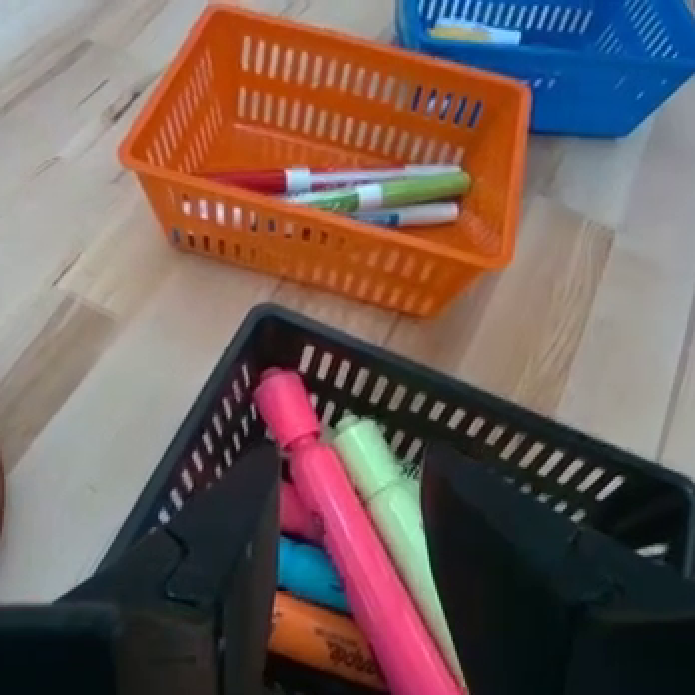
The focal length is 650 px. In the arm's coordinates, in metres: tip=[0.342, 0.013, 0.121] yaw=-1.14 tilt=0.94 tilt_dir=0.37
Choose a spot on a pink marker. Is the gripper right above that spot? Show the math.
Pink marker: pixel (340, 540)
Going straight down, the gripper lands at: (303, 624)
Gap right in the picture ≈ 0.011 m
Gap up in the picture ≈ 0.021 m
Picture right, in the arm's axes = (cos(yaw), sin(yaw)) = (cos(-1.14), sin(-1.14)) = (0.418, -0.909)
Picture up, in the arm's axes = (-sin(yaw), cos(yaw)) = (0.909, 0.418)
Move = gap right * picture right + gap up * picture up = 0.011 * (0.418, -0.909) + 0.021 * (0.909, 0.418) = (0.024, -0.001) m
Goal = tip + move = (0.342, 0.013) + (0.024, -0.001) = (0.366, 0.012) m
Distance to move = sqrt(0.024^2 + (-0.001)^2) = 0.024 m
Lined up (within 0.02 m)? 0.024 >= 0.02, so no
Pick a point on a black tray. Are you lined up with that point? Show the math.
Black tray: pixel (652, 490)
Going straight down, the gripper lands at: (303, 624)
Gap right in the picture ≈ 0.108 m
Gap up in the picture ≈ 0.035 m
Picture right, in the arm's axes = (cos(yaw), sin(yaw)) = (cos(-1.14), sin(-1.14)) = (0.418, -0.909)
Picture up, in the arm's axes = (-sin(yaw), cos(yaw)) = (0.909, 0.418)
Move = gap right * picture right + gap up * picture up = 0.108 * (0.418, -0.909) + 0.035 * (0.909, 0.418) = (0.077, -0.084) m
Goal = tip + move = (0.342, 0.013) + (0.077, -0.084) = (0.419, -0.071) m
Distance to move = sqrt(0.077^2 + (-0.084)^2) = 0.114 m
Lined up (within 0.02 m)? 0.114 >= 0.02, so no
